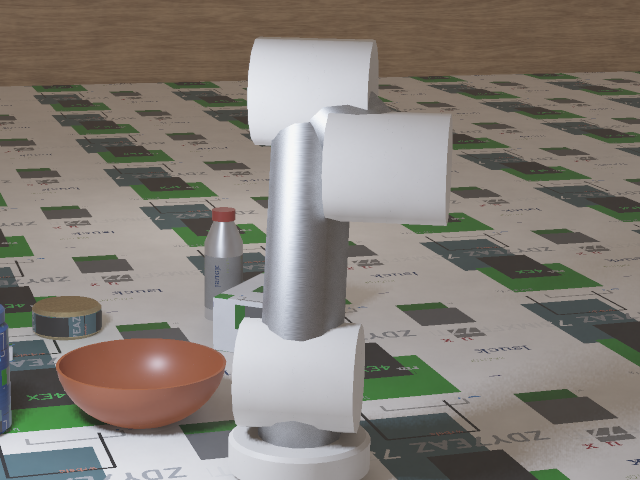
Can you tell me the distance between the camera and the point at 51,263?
2.184 m

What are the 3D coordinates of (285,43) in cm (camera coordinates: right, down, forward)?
(-3.2, -18.2, 138.7)

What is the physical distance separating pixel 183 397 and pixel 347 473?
203mm

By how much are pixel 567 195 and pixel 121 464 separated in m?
1.494

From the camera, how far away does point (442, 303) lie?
2.000 metres

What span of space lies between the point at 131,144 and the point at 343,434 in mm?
1902

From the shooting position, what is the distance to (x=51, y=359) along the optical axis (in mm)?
1737

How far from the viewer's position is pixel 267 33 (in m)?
4.337

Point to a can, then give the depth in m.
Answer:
(66, 317), 1.802 m

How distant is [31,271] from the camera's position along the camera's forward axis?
213.7cm

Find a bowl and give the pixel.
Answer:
(141, 372)

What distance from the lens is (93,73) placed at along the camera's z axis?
4.210 m

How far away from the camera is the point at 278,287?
137.2 cm

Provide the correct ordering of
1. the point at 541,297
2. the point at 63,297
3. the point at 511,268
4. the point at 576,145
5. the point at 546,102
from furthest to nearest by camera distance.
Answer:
the point at 546,102, the point at 576,145, the point at 511,268, the point at 541,297, the point at 63,297

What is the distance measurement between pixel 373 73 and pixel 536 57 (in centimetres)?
329.7

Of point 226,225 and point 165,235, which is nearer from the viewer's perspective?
point 226,225

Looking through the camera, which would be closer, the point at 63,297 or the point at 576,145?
the point at 63,297

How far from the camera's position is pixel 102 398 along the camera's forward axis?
4.812 feet

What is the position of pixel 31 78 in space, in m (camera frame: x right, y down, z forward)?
(-0.803, -0.450, 4.161)
